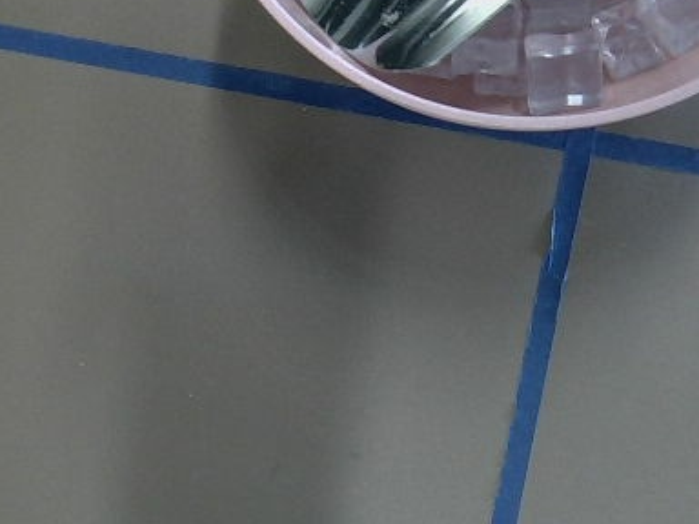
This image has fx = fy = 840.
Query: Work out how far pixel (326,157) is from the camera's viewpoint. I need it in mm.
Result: 338
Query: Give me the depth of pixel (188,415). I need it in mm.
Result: 342
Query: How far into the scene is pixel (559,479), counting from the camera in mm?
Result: 330
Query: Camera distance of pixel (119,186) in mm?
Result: 345
